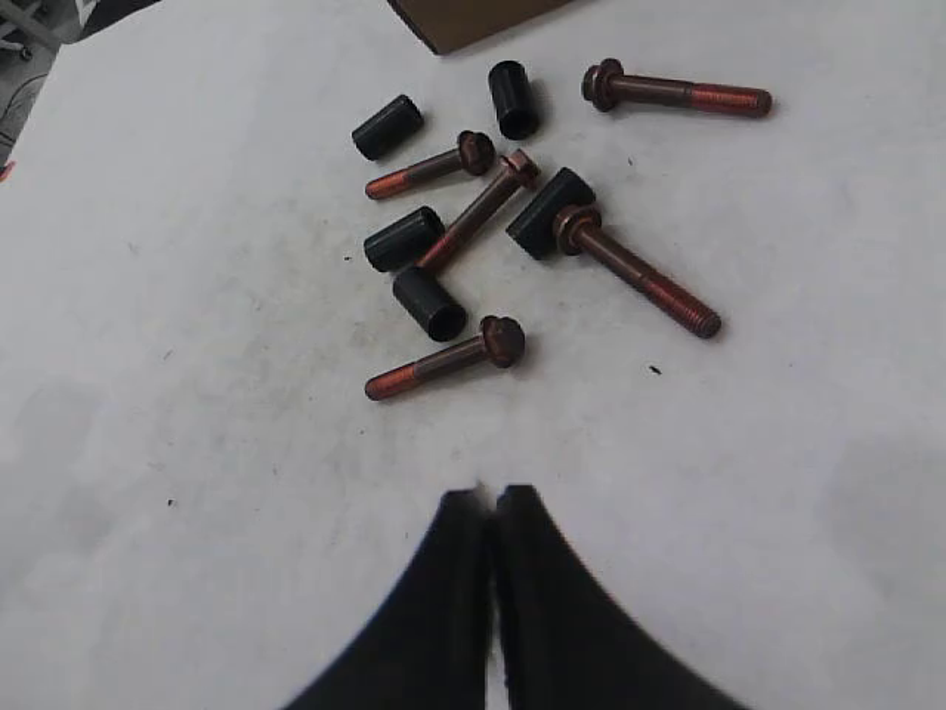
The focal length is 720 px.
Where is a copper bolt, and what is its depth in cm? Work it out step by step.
Position in the image: (518, 173)
Edges: (436, 273), (528, 156)
Apparent size = √((528 − 436)² + (273 − 156)²) = 149 px
True size ≈ 6.3 cm
Depth = focal length × true size / apparent size = 720 × 6.3 / 149 = 30.4 cm
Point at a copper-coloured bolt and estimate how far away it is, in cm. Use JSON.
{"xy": [475, 154], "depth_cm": 31.9}
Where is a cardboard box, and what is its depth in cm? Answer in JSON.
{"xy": [448, 25], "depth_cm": 35.9}
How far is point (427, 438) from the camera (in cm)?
28.0
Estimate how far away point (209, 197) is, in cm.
45.5
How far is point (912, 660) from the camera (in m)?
0.170
